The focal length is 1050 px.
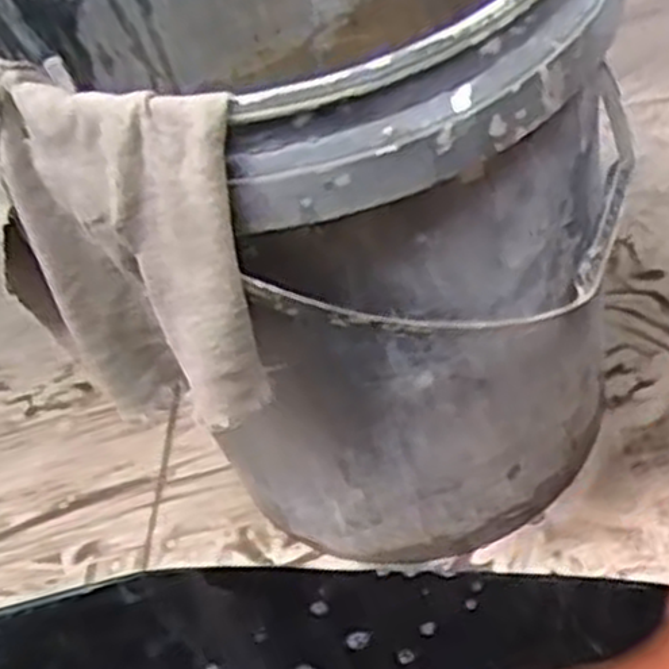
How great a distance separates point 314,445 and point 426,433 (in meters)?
0.064

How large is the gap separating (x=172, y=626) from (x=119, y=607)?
2.8 centimetres

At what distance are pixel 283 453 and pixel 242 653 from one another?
21.3 centimetres

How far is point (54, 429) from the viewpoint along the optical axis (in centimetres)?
83.6

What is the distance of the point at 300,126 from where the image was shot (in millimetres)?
411

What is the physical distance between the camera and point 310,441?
58.4 centimetres

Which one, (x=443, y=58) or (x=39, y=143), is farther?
(x=39, y=143)

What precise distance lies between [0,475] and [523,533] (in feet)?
1.308

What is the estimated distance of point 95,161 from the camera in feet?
1.415

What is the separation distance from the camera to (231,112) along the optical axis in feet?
1.330

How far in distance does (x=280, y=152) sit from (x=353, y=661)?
19.7 centimetres

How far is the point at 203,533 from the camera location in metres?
0.731

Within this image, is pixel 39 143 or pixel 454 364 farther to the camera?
pixel 454 364

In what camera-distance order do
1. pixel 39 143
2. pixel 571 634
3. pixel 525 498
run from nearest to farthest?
pixel 571 634, pixel 39 143, pixel 525 498

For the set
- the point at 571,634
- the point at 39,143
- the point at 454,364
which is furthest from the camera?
the point at 454,364

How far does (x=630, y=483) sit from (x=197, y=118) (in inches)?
16.02

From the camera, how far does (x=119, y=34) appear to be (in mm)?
647

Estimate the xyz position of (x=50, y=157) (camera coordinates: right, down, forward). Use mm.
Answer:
(-115, -72, 451)

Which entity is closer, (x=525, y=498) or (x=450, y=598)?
(x=450, y=598)

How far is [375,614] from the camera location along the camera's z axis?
0.415m

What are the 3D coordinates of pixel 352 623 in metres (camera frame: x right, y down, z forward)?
(0.007, 0.114, 0.411)

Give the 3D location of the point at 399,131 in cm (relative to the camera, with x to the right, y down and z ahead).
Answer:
(2.6, -7.9, 41.4)

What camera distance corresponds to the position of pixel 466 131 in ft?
1.386
